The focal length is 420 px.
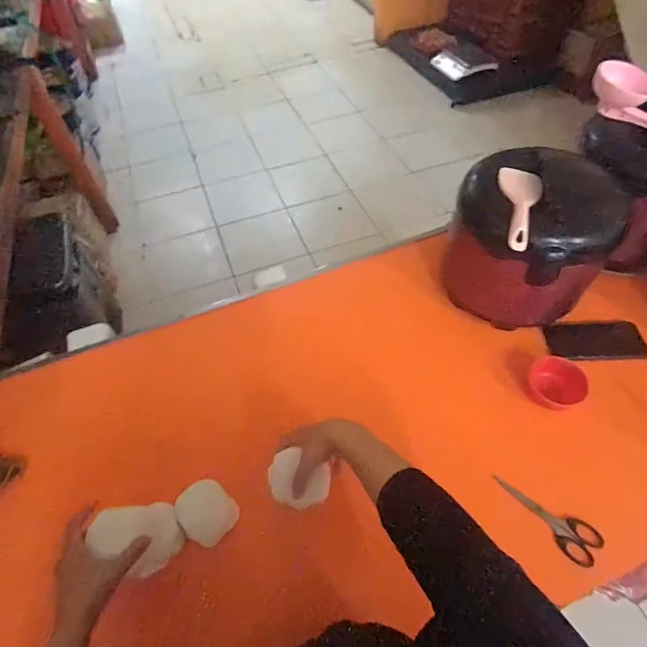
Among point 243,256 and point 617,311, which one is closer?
point 617,311

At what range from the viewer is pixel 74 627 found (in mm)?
467

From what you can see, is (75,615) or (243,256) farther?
(243,256)

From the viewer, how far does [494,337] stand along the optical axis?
816 millimetres

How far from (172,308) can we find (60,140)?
873 millimetres

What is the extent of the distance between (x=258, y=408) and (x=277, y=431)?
6.9 cm

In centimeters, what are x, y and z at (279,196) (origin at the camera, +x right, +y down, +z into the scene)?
(-27.4, -79.4, 260.8)

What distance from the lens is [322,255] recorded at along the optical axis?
2233 mm

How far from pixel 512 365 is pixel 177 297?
170.7cm

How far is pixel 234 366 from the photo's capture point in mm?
937

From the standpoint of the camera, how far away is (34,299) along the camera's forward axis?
4.304 feet

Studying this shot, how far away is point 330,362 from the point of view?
0.94 meters

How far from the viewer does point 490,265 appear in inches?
30.52

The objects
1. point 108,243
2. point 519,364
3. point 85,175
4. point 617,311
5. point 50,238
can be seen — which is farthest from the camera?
point 108,243

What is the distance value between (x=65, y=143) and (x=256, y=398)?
1.67 metres

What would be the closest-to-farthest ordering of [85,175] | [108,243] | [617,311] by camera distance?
[617,311], [85,175], [108,243]

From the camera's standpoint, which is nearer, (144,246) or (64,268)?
(64,268)

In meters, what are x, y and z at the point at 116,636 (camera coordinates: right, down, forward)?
(-0.240, 0.363, 0.484)

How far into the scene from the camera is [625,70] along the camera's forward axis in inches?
27.64

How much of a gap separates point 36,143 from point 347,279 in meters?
1.67

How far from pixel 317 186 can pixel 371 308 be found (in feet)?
6.10

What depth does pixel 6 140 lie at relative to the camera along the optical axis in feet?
4.36

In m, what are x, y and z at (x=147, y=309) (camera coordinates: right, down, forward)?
(-0.877, -0.071, 2.077)
